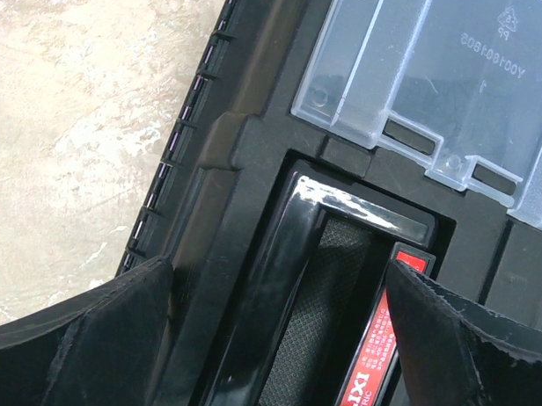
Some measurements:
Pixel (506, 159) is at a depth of 16 cm.
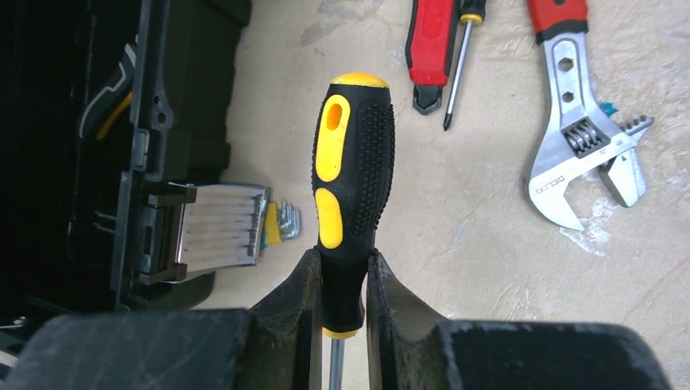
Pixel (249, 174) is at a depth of 30 cm.
